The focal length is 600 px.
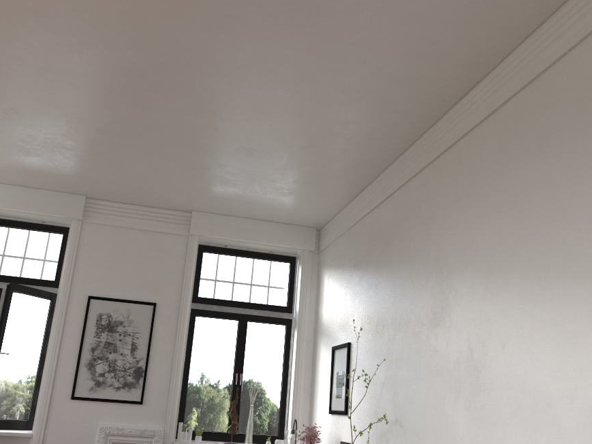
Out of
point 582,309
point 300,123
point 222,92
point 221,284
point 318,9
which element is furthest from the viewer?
point 221,284

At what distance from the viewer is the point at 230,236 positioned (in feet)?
28.0

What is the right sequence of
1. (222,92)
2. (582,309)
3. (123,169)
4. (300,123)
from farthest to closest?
(123,169), (300,123), (222,92), (582,309)

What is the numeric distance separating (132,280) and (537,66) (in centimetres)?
591

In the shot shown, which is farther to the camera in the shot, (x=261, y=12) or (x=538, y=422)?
(x=261, y=12)

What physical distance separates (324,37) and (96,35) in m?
1.73

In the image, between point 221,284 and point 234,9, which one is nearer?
point 234,9

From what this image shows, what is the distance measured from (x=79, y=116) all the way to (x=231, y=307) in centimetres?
377

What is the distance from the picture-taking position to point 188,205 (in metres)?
8.33

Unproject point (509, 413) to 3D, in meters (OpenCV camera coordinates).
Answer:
(1.37, 1.23, 3.86)

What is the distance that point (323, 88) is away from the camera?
5.10 m

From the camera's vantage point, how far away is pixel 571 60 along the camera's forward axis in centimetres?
378

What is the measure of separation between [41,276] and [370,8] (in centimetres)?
610

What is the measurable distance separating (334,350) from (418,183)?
274cm

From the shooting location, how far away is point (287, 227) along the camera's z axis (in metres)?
8.79

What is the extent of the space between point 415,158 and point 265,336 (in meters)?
3.95

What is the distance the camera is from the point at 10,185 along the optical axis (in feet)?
26.2

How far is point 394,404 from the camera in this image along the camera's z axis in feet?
18.4

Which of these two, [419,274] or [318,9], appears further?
[419,274]

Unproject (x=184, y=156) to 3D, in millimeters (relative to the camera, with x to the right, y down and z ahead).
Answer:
(-1238, -721, 6704)

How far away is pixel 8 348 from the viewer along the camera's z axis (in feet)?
24.3

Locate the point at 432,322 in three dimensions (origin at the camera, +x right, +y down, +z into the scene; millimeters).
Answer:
(1155, 848, 5087)

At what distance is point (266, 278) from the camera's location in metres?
8.94
